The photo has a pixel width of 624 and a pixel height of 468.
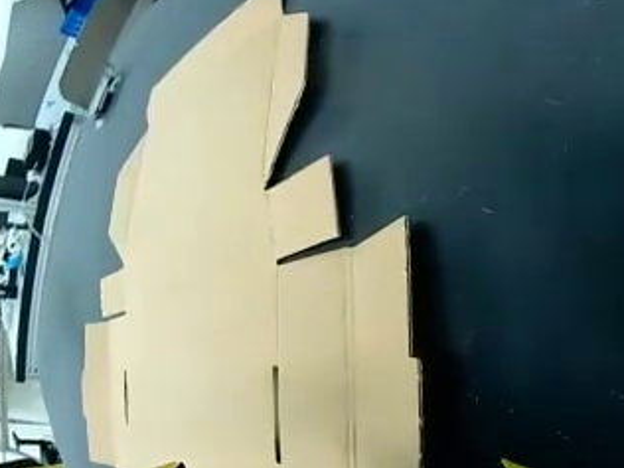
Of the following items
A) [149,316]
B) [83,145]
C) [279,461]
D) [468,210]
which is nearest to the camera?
[468,210]

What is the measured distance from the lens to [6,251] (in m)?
1.394

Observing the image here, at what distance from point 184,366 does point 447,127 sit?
197 millimetres

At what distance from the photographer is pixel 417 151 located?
155 millimetres

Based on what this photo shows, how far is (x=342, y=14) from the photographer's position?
212 mm

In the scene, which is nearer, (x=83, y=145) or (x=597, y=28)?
(x=597, y=28)

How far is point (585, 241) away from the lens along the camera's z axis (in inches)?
4.09

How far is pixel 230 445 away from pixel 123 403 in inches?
6.42

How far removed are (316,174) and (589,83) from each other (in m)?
0.120

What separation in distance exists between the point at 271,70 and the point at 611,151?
0.192 meters

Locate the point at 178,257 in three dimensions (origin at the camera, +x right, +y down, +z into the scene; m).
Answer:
(-0.089, 0.013, 0.268)

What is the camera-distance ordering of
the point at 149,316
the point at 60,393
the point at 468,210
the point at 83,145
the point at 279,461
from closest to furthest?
the point at 468,210, the point at 279,461, the point at 149,316, the point at 60,393, the point at 83,145

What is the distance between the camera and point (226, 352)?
0.209 m

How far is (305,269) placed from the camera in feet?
0.595

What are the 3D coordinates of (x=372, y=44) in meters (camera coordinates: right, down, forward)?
(0.027, -0.095, 0.189)

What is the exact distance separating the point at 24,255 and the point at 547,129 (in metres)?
1.564

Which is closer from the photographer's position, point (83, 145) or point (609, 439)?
point (609, 439)

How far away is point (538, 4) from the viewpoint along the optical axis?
0.432ft

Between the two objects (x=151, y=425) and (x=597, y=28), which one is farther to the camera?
(x=151, y=425)

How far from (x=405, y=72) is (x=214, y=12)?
0.269m

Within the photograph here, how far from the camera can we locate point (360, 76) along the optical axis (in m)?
0.189

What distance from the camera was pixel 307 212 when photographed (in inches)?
7.33

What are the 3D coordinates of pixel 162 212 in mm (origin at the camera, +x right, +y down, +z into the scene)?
(-113, -20, 304)
